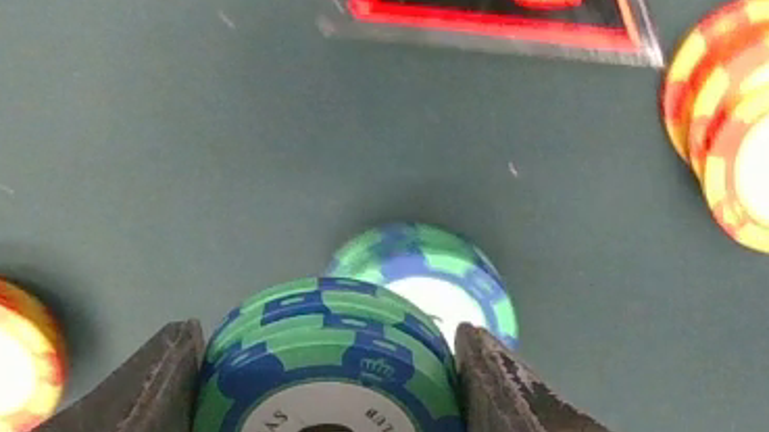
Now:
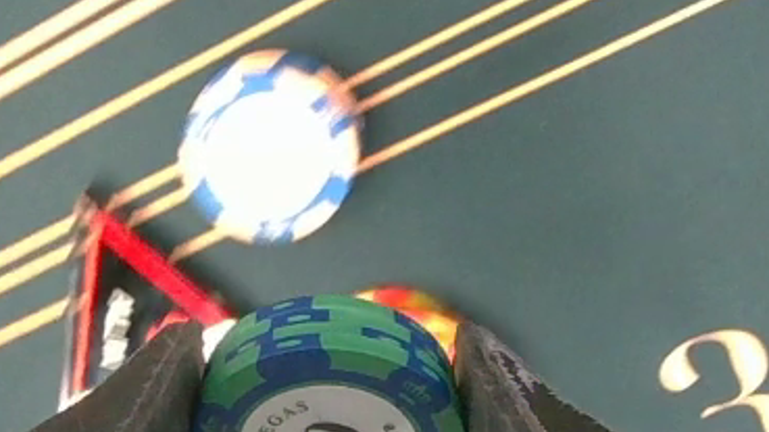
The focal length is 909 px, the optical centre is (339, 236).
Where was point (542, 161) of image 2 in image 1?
out of view
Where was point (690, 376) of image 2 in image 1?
out of view
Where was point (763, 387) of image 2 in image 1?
out of view
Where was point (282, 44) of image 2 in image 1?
out of view
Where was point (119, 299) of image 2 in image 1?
out of view
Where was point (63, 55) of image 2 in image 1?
out of view
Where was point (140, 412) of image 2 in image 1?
on the gripper
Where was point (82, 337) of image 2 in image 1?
out of view
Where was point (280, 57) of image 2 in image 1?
out of view
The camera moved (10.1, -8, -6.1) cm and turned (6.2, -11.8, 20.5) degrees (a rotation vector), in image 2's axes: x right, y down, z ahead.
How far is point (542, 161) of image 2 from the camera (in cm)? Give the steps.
Match in image 1: out of view, so can't triangulate
Estimated depth ≈ 21.5 cm
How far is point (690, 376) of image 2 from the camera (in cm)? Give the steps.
Match in image 1: out of view, so can't triangulate
Estimated depth ≈ 23.1 cm
